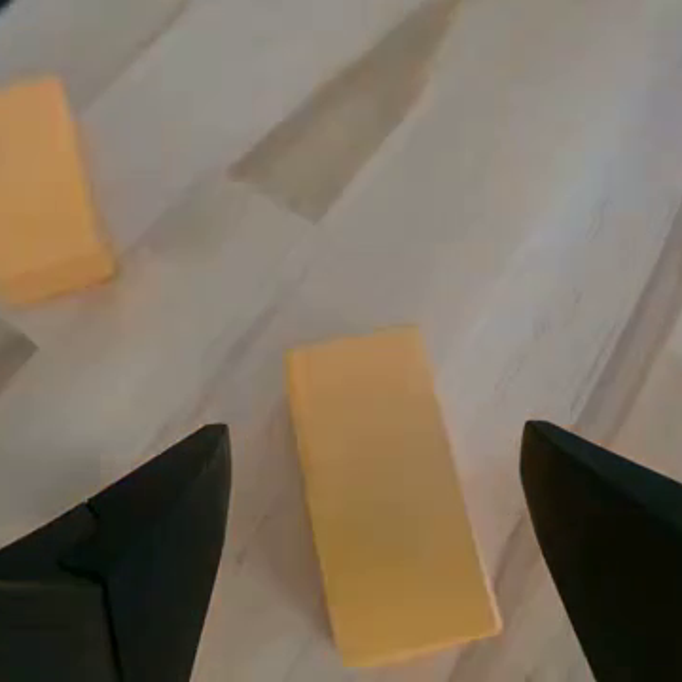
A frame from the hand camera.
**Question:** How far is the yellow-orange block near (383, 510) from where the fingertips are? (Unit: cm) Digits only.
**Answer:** 1.2

